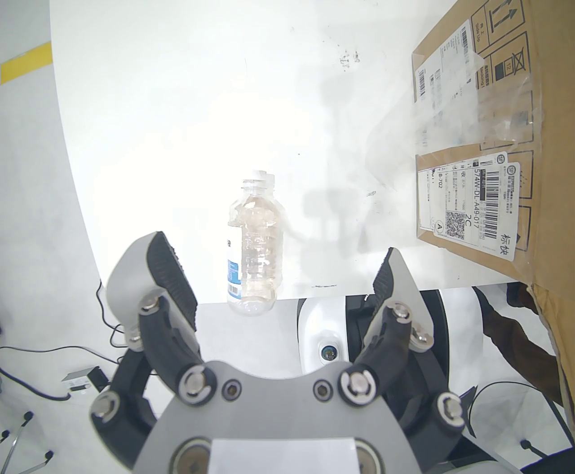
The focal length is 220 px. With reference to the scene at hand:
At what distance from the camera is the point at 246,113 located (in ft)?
0.910

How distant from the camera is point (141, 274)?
8.9 cm

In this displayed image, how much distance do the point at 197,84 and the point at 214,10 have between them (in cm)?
9.5

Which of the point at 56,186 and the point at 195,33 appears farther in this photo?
the point at 56,186

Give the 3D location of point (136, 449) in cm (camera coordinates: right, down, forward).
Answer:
(-4.1, 6.0, 5.6)

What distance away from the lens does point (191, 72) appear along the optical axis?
0.893 ft

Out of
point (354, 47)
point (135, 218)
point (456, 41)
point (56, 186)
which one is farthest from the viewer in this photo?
point (56, 186)

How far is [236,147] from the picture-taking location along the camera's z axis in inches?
11.29

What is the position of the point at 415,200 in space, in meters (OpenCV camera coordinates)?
(0.183, -0.053, 0.284)

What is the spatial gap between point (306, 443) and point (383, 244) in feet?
0.956

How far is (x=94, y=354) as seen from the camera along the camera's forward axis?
1.142 m

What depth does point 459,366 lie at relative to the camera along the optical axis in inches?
24.72

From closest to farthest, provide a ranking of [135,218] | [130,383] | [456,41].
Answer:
[130,383]
[456,41]
[135,218]

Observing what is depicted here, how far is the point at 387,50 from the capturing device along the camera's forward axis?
0.819ft

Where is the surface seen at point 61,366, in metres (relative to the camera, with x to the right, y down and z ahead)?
(-1.308, 0.760, 1.172)

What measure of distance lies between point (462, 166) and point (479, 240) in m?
0.072

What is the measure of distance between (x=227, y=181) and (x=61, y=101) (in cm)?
28.7

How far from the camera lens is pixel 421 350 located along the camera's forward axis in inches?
3.07

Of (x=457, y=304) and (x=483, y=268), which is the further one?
(x=457, y=304)

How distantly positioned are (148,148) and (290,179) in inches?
8.06

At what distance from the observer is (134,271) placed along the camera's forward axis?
8.9 centimetres

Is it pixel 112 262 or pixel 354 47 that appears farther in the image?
pixel 112 262

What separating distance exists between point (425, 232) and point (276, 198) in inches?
7.81
